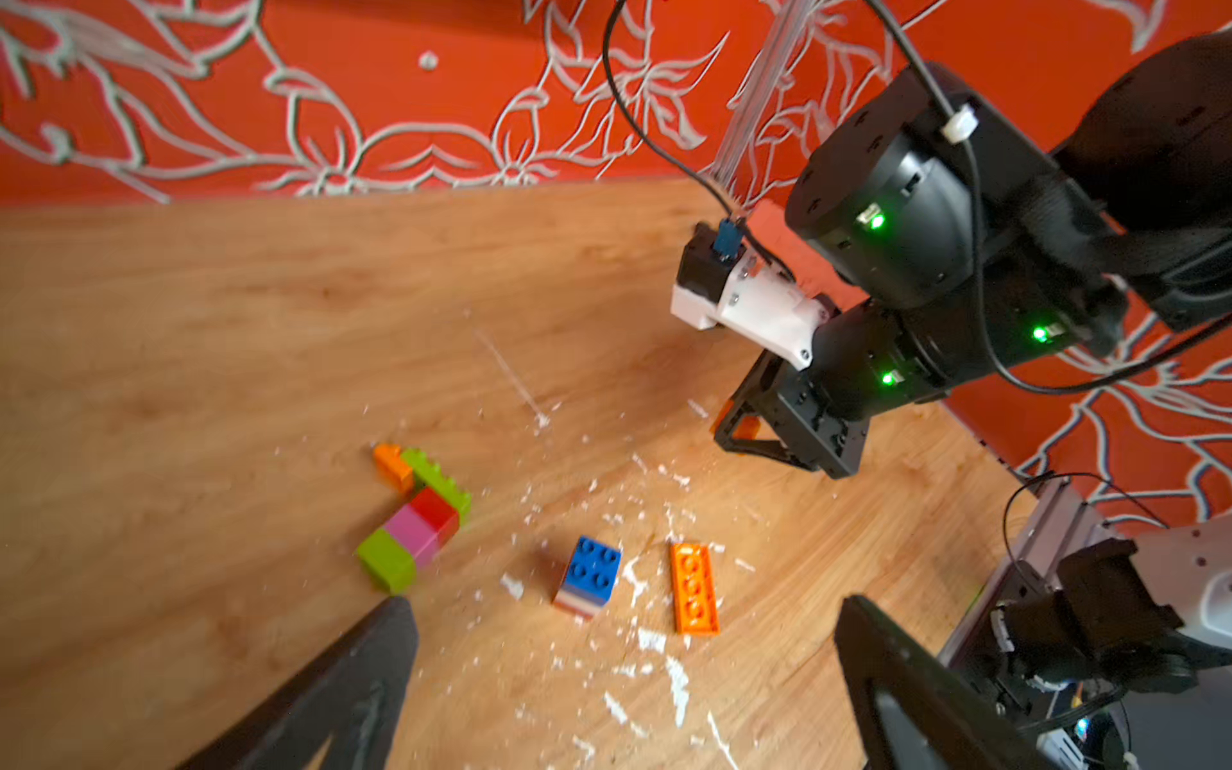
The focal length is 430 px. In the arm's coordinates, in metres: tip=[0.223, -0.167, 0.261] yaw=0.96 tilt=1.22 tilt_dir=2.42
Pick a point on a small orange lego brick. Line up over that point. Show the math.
Small orange lego brick: at (690, 554)
Spot straight below the gripper: (511, 726)
Gap right in the picture ~ 0.130 m
Gap up in the picture ~ 0.111 m
Picture right, in the arm's axes = (cos(yaw), sin(yaw)) = (cos(0.96), sin(0.96)) = (0.574, 0.819)
Picture up, in the arm's axes = (-sin(yaw), cos(yaw)) = (-0.819, 0.574)
Move = gap right * picture right + gap up * picture up = 0.130 * (0.574, 0.819) + 0.111 * (-0.819, 0.574) = (-0.016, 0.170) m
New position = tip + move = (0.223, -0.167) + (-0.016, 0.170) = (0.207, 0.003) m
Distance to move = sqrt((-0.016)**2 + 0.170**2) = 0.171 m
Lined up before the move (within 0.02 m)? 0.171 >= 0.02, so no
